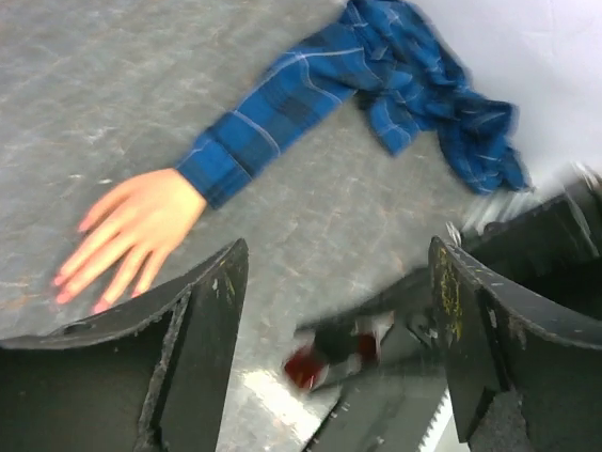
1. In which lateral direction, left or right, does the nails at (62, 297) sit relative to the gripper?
Left
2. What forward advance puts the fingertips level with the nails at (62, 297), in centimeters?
About 9.3cm
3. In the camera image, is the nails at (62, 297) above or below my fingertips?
Below
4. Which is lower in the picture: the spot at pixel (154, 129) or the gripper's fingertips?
The gripper's fingertips
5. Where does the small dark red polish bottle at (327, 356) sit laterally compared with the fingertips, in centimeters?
0.5cm to the left
